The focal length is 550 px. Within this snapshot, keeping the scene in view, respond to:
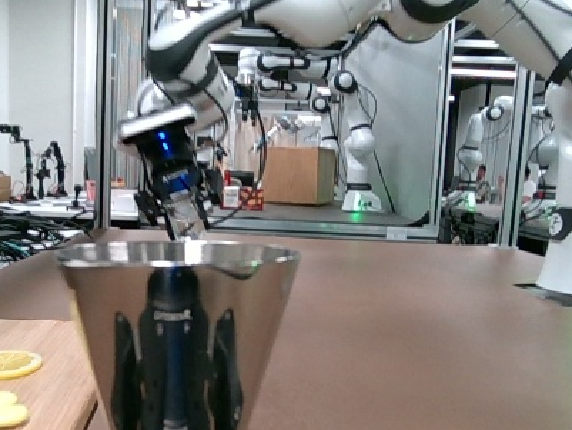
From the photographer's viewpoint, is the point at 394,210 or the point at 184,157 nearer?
the point at 184,157

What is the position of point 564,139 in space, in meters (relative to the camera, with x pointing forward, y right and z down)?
(0.933, 0.439, -0.119)

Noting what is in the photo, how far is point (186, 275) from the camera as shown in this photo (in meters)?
0.09

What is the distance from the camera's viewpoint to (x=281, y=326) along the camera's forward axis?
0.68 meters

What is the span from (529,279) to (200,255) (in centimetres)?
111.1

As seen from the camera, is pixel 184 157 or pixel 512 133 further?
pixel 512 133

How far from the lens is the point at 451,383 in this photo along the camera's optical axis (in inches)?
20.64

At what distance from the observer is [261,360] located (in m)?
0.11

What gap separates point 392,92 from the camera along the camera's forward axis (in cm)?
297.8

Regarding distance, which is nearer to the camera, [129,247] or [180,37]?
[129,247]

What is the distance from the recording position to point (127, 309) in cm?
9.2

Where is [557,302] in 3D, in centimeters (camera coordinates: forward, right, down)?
(92.7, 43.1, 14.1)

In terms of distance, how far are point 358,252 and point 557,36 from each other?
70.6 cm

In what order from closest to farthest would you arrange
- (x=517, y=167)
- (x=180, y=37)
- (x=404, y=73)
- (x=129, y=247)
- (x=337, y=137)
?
(x=129, y=247) < (x=180, y=37) < (x=517, y=167) < (x=404, y=73) < (x=337, y=137)

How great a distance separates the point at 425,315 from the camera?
0.79 meters

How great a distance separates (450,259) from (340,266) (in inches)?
13.29

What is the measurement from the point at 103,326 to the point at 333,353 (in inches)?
20.14

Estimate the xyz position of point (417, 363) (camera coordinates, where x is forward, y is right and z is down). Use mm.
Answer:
(573, 132, 152)

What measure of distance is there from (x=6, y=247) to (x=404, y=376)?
0.85 m

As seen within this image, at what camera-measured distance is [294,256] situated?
112 mm

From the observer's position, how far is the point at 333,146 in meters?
3.48

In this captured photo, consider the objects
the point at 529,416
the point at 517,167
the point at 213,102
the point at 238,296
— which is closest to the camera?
the point at 238,296

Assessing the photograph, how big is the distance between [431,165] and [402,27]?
1.62 meters
